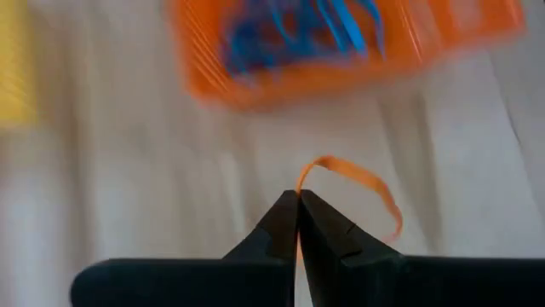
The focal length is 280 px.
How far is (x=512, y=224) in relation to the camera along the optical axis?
0.166 m

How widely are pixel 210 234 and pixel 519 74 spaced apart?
0.223 m

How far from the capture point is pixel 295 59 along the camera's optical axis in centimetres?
16.5

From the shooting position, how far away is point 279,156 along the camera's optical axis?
16.9 centimetres

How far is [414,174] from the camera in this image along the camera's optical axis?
0.169 meters

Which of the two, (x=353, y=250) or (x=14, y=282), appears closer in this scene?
(x=353, y=250)

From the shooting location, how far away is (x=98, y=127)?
16.8cm

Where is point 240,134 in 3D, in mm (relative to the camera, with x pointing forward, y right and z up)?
(170, -21, 13)

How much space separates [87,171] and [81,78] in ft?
0.198

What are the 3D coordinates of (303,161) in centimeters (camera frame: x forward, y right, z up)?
(16.8, 1.8, -0.4)

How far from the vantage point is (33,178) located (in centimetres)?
16.3

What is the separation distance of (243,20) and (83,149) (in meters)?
0.125

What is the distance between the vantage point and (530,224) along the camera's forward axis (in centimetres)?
16.7

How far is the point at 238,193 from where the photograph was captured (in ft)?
0.541

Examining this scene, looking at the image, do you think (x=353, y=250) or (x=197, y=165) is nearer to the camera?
(x=353, y=250)

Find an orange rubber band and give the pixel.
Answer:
[353, 188]

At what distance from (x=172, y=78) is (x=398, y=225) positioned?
0.166 metres

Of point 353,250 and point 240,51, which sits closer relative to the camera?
point 353,250
